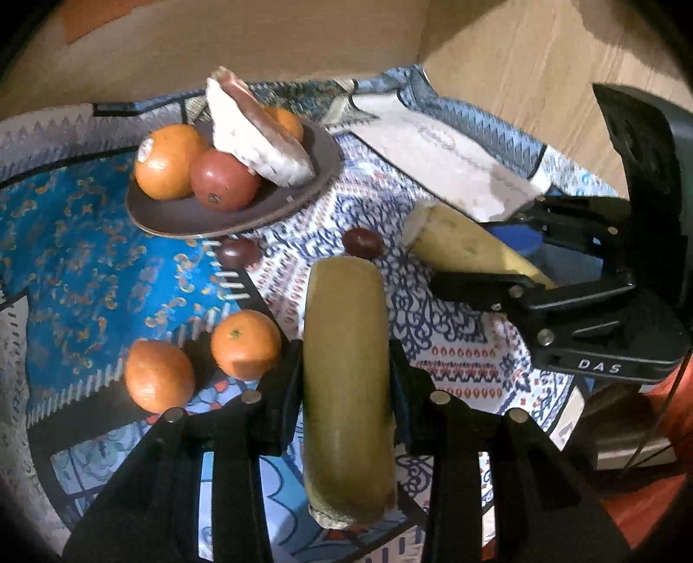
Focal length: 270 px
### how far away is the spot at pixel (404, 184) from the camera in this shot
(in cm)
Approximately 22.3 cm.

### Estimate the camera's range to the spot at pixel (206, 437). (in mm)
I'd say 61 mm.

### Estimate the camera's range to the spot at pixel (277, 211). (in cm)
Its depth is about 16.3 cm.

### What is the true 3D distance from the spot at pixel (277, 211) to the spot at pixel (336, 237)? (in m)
It's about 0.044 m.

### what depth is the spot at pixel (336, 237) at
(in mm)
Close to 180 mm.

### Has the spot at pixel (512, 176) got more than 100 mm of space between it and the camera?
yep

